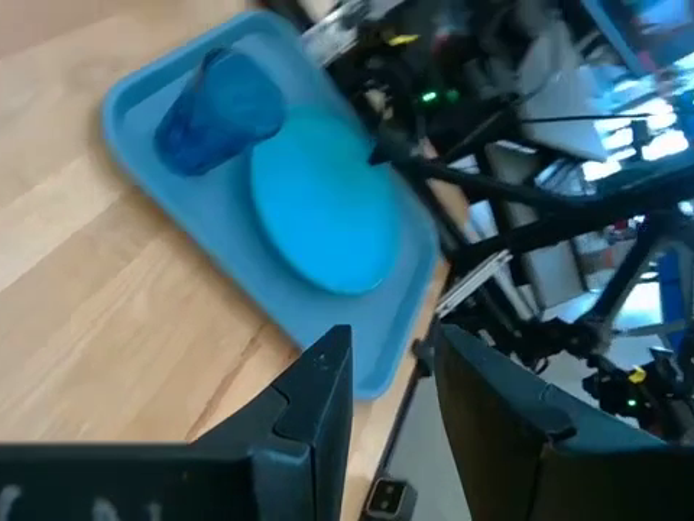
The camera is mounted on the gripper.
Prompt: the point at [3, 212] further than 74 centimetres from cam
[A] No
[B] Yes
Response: A

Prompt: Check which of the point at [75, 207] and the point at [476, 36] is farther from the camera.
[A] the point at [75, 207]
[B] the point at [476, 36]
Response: B

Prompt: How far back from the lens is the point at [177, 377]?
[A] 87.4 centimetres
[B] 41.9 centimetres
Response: B

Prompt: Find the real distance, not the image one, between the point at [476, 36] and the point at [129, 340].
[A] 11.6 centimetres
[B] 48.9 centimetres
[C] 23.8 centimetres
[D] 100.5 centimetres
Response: B

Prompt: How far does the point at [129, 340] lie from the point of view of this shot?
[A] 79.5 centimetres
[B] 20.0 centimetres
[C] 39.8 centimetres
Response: C

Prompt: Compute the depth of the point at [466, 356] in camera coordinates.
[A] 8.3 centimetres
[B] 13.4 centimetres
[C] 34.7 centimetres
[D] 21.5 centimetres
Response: A

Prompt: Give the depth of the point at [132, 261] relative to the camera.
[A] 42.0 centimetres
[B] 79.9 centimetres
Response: A

